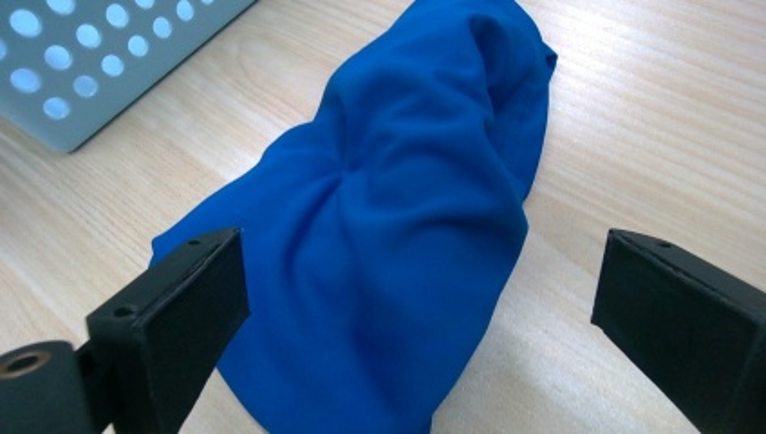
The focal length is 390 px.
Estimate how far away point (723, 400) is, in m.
0.063
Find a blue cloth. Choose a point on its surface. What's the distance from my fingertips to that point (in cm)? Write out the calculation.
Where the fingertips would meet: pixel (413, 239), depth ≈ 11.2 cm
Blue cloth: pixel (373, 205), depth ≈ 12.5 cm
Ahead = object depth - fingertip depth = 12.5 - 11.2 = 1.3 cm
Right of the fingertips ≈ -1.2 cm
Down from the fingertips ≈ -1.0 cm
Straight-line distance = √(ahead² + right² + down²) = √(1.3² + (-1.2)² + (-1.0)²) = 2.0 cm
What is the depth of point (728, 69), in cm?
18.8
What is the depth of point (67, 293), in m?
0.153
